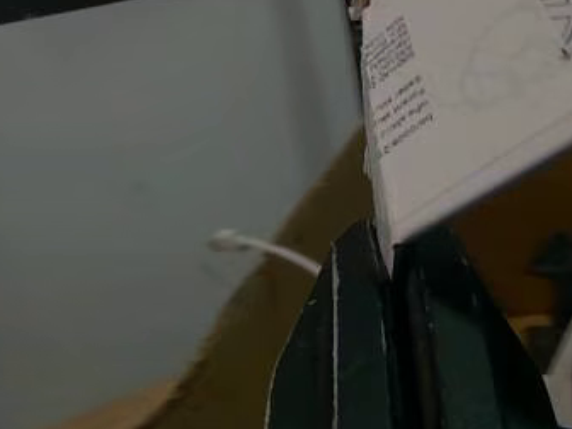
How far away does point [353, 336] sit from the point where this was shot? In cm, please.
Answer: Maybe 8 cm.
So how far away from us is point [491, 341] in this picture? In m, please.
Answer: Estimated at 0.07 m.
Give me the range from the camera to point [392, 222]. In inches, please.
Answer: Roughly 3 in from the viewpoint.
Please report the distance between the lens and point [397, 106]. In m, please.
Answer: Looks like 0.09 m.
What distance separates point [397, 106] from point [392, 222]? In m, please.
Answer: About 0.02 m apart.
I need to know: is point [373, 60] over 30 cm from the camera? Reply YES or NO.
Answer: NO
